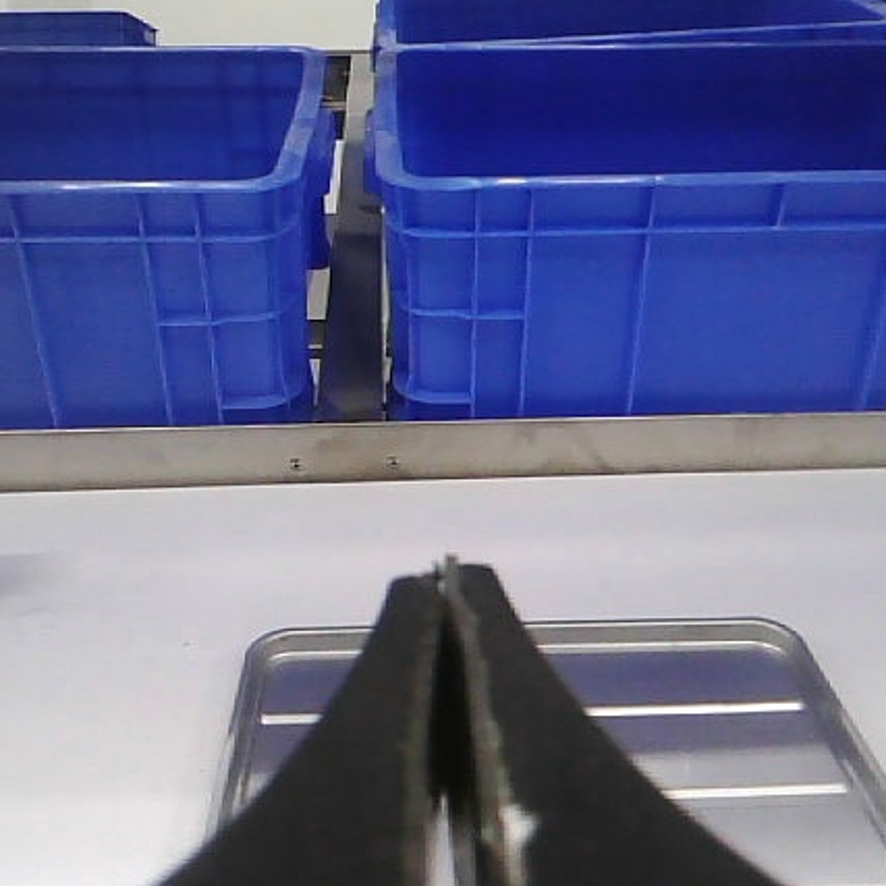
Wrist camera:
Left or right: where is the silver tray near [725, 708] relative to the jaws?
right

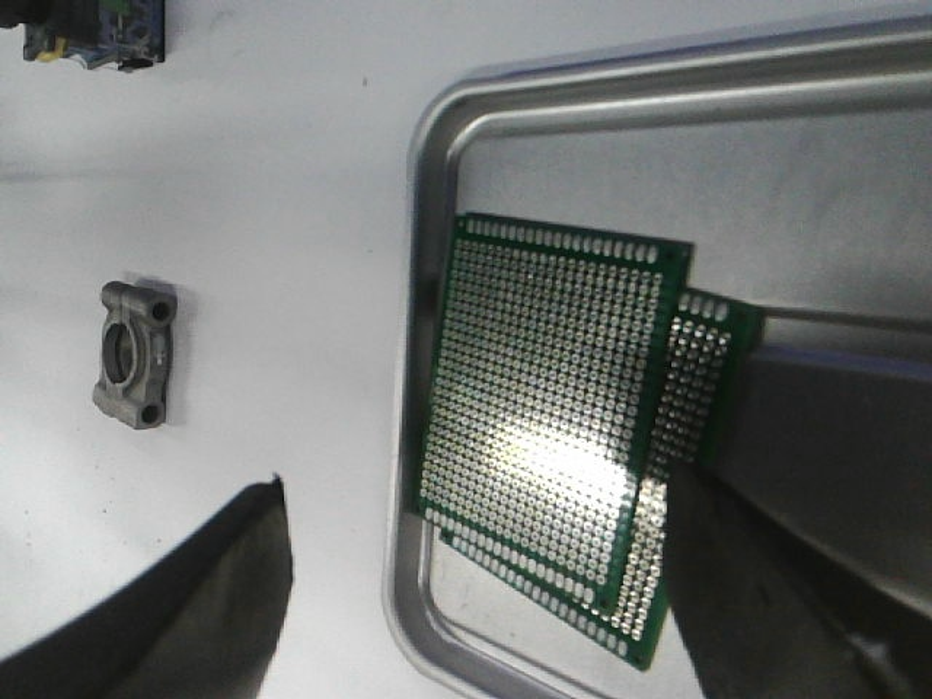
Left or right: where is the silver tray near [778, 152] relative to the jaws?
right

